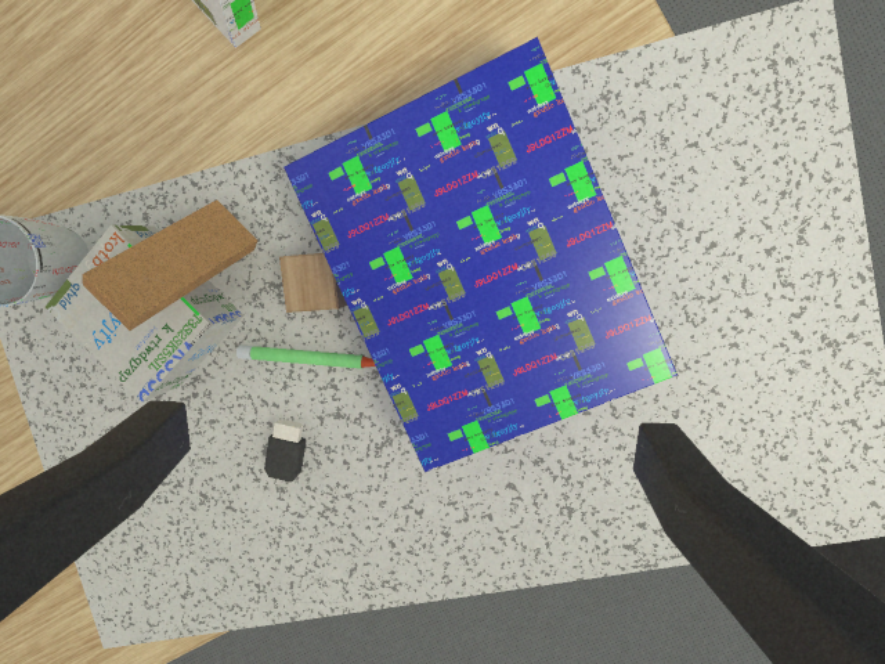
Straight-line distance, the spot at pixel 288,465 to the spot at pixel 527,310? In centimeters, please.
23.6
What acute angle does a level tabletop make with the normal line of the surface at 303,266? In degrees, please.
90
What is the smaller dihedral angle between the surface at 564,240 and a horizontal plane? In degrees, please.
0
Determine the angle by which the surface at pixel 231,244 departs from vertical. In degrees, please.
41
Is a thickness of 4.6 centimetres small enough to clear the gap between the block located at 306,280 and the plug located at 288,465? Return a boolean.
true
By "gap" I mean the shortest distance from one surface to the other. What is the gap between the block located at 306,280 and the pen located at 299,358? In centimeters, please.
3.2
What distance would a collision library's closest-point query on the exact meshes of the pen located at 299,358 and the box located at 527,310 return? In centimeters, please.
1.3
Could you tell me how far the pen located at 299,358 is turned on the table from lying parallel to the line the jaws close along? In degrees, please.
1
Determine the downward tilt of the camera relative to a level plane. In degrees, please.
78
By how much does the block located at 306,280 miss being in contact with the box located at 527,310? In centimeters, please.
1.0
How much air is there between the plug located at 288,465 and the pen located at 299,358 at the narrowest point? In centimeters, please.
4.7
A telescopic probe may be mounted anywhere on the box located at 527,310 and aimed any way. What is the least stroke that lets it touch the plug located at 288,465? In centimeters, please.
9.9
